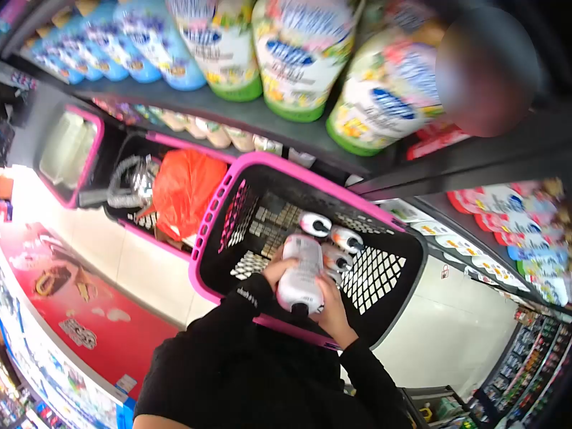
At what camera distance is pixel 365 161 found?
353 millimetres

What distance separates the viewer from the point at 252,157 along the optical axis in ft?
1.592

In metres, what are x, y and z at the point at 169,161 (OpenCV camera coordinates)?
(-0.362, -0.169, 0.611)

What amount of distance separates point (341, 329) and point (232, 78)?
0.489 meters

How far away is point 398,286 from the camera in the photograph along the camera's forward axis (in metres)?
0.550

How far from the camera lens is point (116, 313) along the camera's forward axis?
0.856 meters

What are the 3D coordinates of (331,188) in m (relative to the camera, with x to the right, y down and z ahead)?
(0.103, -0.059, 0.489)

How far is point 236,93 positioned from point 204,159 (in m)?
0.387

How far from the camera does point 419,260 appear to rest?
0.512 meters

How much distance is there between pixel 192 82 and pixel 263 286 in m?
0.421

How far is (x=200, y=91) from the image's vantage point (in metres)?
0.322

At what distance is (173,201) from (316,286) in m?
0.466

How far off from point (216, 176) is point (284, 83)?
1.544ft

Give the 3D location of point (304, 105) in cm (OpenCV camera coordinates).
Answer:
(2.7, -14.7, 27.0)

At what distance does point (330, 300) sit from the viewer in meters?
0.429

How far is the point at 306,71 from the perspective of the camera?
0.193 m

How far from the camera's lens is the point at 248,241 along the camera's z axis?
35.80 inches
